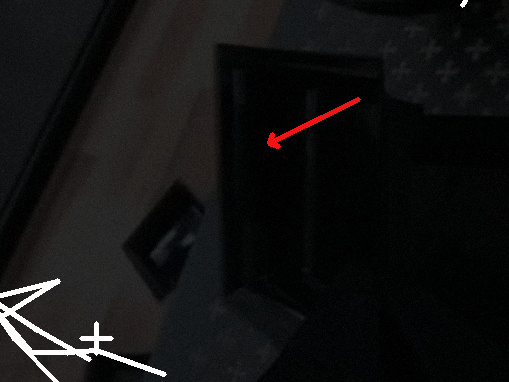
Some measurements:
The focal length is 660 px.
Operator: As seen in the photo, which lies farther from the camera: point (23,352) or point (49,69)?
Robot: point (49,69)
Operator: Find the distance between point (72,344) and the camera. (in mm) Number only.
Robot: 471
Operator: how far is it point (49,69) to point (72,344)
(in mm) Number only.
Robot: 1957
